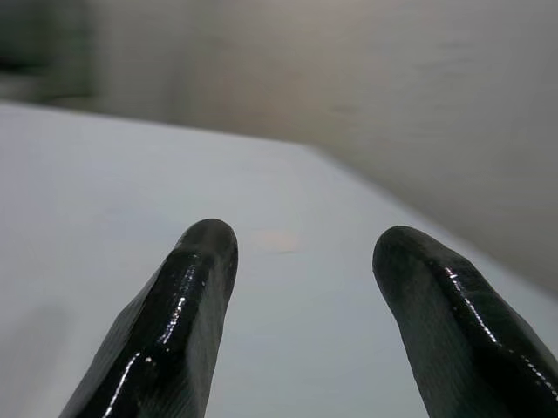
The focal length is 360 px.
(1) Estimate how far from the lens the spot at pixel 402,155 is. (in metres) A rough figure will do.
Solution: 0.85 metres
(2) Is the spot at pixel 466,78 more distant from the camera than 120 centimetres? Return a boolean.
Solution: false
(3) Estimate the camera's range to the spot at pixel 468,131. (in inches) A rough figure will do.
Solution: 31 inches
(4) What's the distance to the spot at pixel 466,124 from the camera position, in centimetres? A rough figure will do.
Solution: 79 centimetres
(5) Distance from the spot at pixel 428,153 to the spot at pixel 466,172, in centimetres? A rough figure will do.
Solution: 9 centimetres
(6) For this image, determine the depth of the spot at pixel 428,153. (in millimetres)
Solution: 818 millimetres
